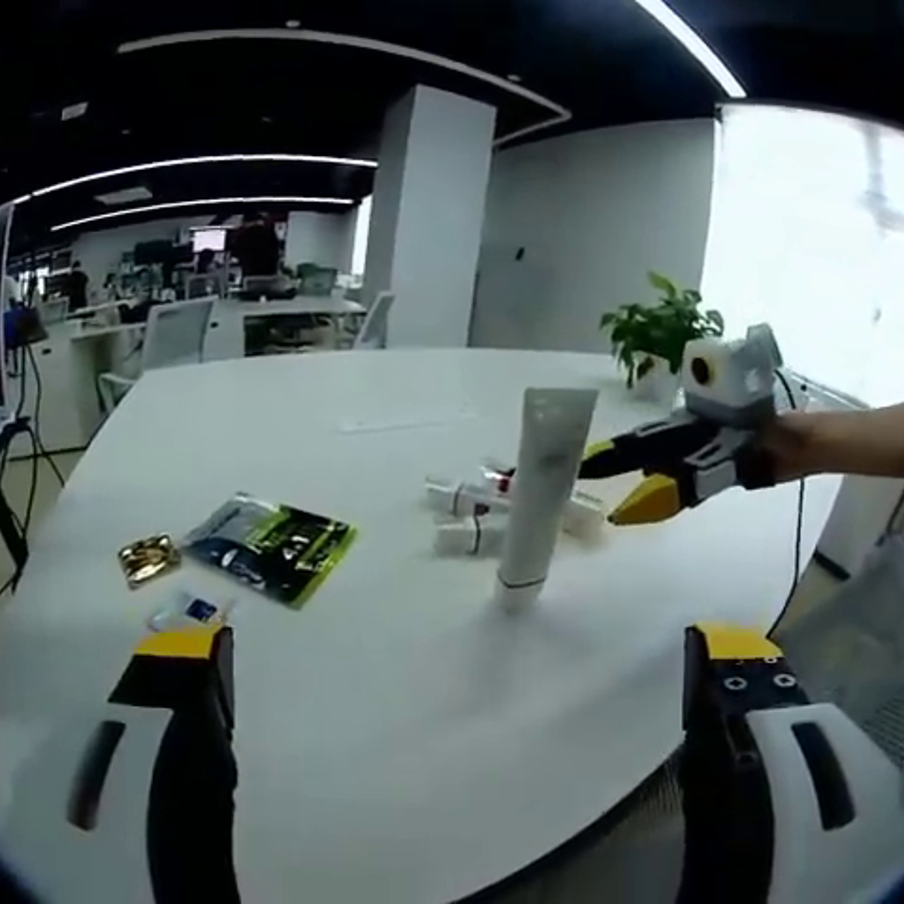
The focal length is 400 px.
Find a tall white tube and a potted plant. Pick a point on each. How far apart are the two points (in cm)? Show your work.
Tall white tube: pixel (556, 419), depth: about 24.8 cm
Potted plant: pixel (648, 334), depth: about 96.2 cm
Difference in the image plane: about 53.5 cm
Depth difference = 96.2 - 24.8 = 71.4 cm
Distance = sqrt(difference in the image plane^2 + depth difference^2) = sqrt(53.5^2 + 71.4^2) = 89.2 cm
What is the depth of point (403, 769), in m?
0.181
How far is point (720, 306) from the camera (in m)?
2.050
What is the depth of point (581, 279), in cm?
297.2
